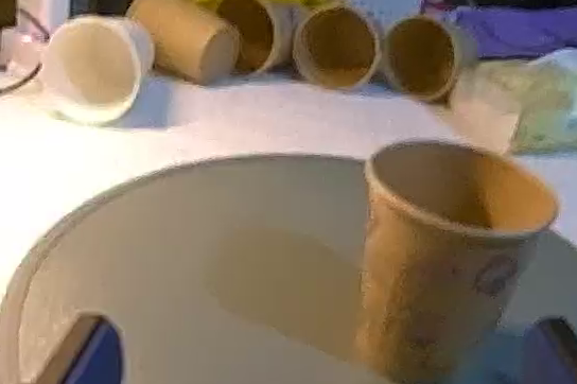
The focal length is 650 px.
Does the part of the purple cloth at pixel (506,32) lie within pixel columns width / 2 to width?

Yes

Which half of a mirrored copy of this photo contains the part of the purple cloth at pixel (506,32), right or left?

Left

